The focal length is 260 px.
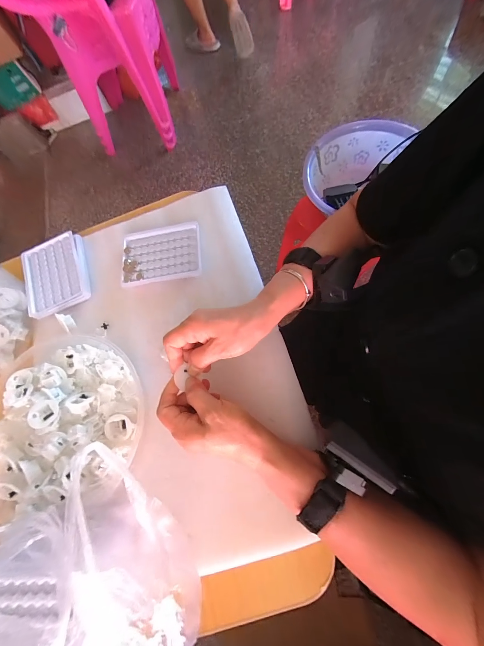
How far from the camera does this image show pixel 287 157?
1.401 m

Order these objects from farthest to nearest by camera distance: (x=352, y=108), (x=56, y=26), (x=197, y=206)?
(x=352, y=108) → (x=56, y=26) → (x=197, y=206)

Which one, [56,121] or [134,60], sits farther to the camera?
[56,121]

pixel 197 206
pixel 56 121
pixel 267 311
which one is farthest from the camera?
pixel 56 121

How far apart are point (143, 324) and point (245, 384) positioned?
180mm

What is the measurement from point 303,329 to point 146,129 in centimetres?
165.7

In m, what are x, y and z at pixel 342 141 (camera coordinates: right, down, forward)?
(0.262, -0.472, 0.674)

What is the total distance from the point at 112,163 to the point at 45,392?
166.8 centimetres

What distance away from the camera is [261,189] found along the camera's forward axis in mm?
1349

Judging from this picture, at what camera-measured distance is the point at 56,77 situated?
5.383ft

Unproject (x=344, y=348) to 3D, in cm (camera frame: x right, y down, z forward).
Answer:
(17.0, 4.3, 43.2)

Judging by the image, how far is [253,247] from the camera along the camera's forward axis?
1.248 metres

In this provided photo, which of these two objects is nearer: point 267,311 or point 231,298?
point 267,311

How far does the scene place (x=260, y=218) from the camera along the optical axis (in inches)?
50.03

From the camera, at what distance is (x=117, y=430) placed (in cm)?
32.4

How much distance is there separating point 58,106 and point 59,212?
45.98 inches

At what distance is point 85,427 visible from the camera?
1.058 feet

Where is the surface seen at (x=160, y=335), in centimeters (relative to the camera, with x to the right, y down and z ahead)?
(-12.0, 1.8, 38.2)

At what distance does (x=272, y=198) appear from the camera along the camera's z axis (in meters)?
1.321

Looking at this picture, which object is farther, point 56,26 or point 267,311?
point 56,26

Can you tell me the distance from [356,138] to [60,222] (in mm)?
1225

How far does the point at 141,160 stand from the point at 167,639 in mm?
1934

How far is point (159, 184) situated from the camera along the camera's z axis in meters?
1.228
